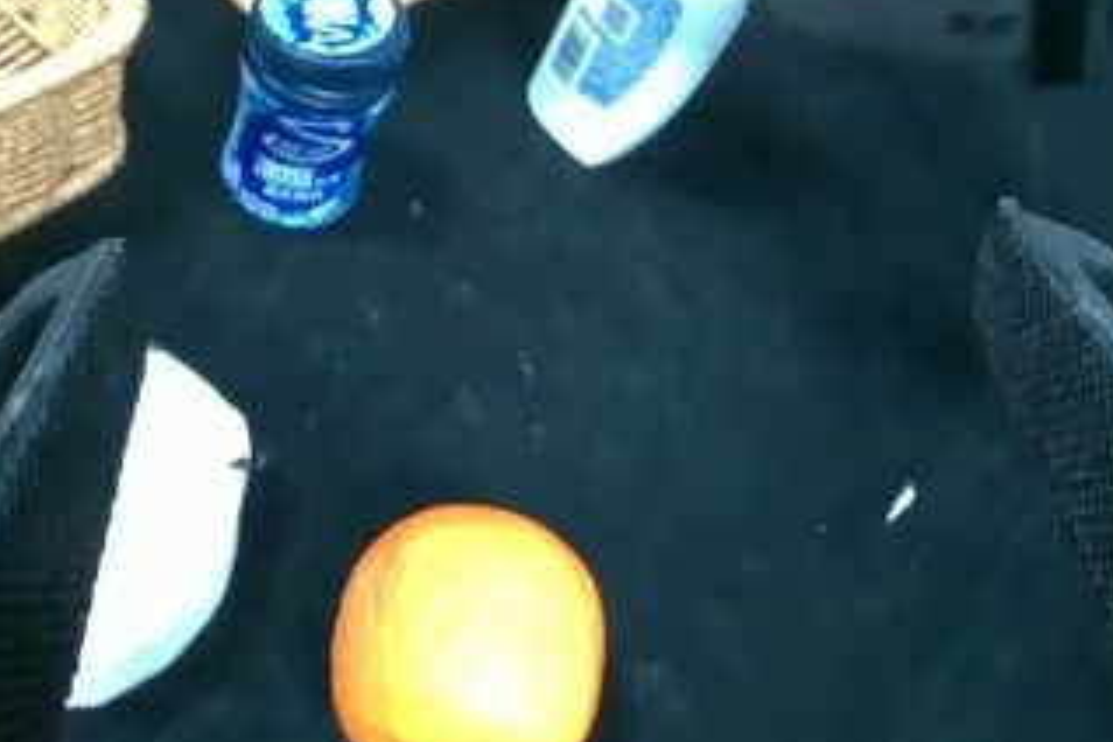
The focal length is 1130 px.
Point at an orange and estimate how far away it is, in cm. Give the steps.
Location: (474, 659)
Endpoints: (335, 636), (605, 675)
Size in pixels = sqrt((605 - 335)**2 + (675 - 636)**2) = 273 px
Physical size ~ 6.9 cm
Depth = focal length * physical size / size in pixels = 1130 * 6.9 / 273 = 28.6 cm
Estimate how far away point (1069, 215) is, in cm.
53.5
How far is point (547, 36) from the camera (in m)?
0.495
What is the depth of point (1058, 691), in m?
0.389
